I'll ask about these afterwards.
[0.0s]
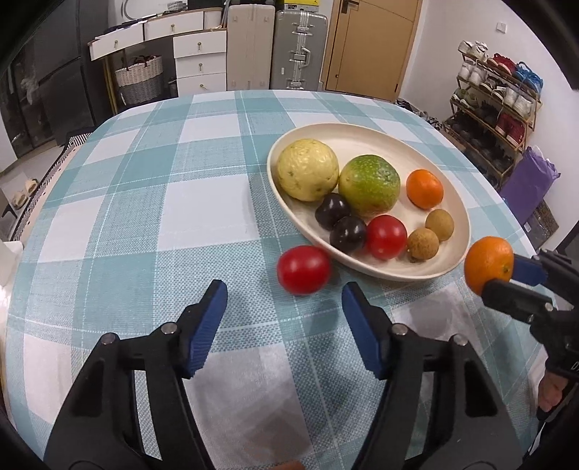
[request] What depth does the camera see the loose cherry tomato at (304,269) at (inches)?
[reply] 4.6 inches
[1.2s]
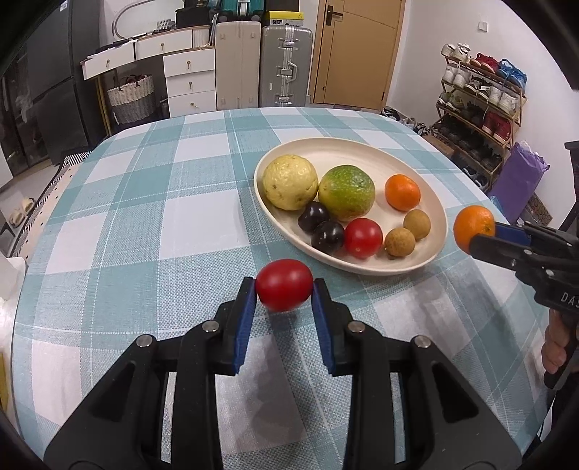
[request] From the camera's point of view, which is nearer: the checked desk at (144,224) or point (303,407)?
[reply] point (303,407)
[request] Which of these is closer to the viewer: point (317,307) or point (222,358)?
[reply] point (222,358)
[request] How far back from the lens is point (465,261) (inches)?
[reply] 7.0 inches
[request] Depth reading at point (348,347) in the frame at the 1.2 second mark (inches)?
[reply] 2.8 inches
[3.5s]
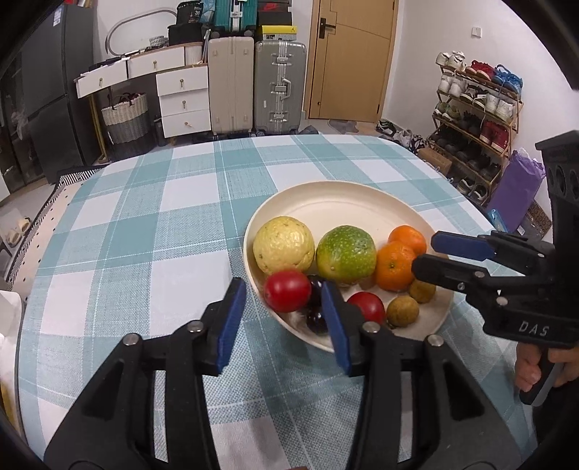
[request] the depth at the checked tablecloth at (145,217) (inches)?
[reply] 9.0 inches
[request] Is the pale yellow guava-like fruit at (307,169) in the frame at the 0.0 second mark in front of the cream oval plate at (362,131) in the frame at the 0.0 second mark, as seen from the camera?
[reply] yes
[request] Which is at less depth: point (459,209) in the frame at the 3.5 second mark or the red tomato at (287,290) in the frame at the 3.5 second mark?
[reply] the red tomato at (287,290) in the frame at the 3.5 second mark
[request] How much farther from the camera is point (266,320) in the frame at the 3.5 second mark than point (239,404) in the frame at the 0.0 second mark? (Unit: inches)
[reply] 2.7 inches
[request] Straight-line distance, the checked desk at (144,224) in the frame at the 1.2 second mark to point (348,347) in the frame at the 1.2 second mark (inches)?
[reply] 7.7 inches
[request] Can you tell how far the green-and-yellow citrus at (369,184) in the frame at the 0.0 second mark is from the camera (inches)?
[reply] 5.5 inches
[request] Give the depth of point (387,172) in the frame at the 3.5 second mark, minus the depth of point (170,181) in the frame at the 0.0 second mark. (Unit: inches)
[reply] 6.1 inches
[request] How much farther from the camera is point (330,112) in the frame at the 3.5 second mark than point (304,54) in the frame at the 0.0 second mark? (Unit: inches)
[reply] 33.8 inches
